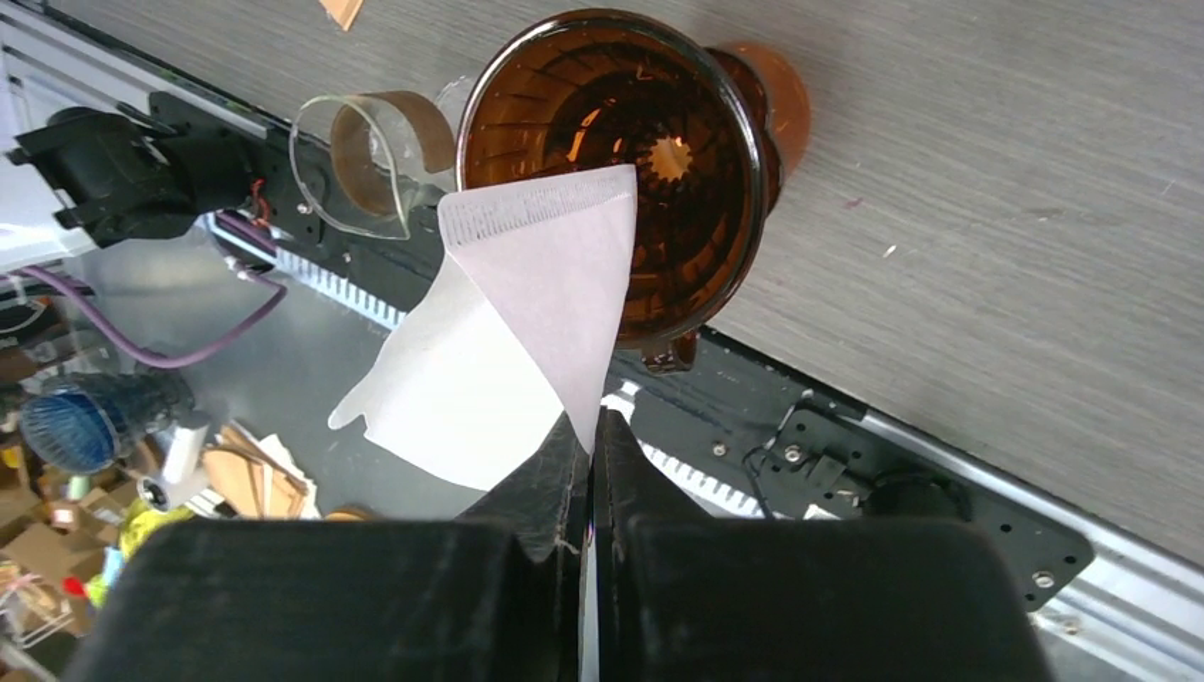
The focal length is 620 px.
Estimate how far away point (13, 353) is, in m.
0.707
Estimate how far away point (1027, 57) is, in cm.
29.9
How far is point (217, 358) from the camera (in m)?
0.680
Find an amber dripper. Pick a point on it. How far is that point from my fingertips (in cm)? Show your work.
Where the fingertips would meet: at (592, 412), depth ≈ 14.9 cm
Amber dripper: at (604, 93), depth ≈ 22.0 cm
Forward = object depth − fingertip depth = 22.0 − 14.9 = 7.1 cm
Right of the fingertips ≈ 0.3 cm
Down from the fingertips ≈ -10.6 cm
Distance = √(forward² + right² + down²) = √(7.1² + 0.3² + (-10.6)²) = 12.8 cm
